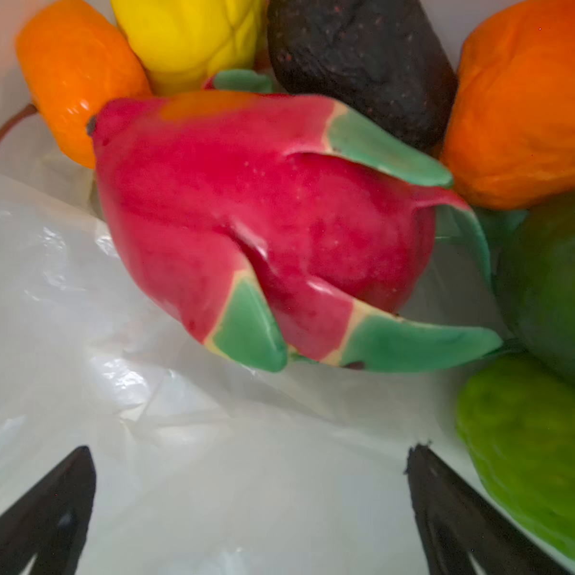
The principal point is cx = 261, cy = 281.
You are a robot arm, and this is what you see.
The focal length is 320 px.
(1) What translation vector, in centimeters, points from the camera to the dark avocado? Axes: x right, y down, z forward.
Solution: (3.9, -7.6, 12.1)
